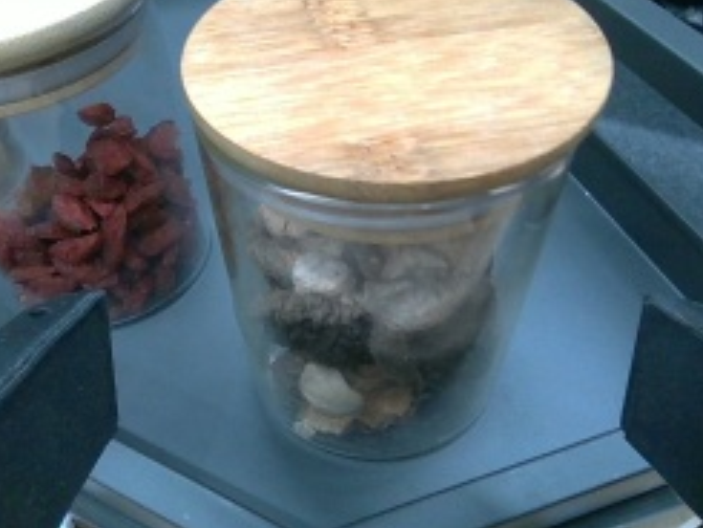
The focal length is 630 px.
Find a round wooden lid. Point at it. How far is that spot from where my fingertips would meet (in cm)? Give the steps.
Where the fingertips would meet: pixel (363, 314), depth ≈ 11.2 cm
Round wooden lid: pixel (397, 73), depth ≈ 9.4 cm
Forward = object depth − fingertip depth = 9.4 − 11.2 = -1.8 cm
Right of the fingertips ≈ 0.4 cm
Down from the fingertips ≈ -3.8 cm
Distance = √(forward² + right² + down²) = √((-1.8)² + 0.4² + (-3.8)²) = 4.2 cm
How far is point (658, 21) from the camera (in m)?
0.162
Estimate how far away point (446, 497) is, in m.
0.121
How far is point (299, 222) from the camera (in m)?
0.091
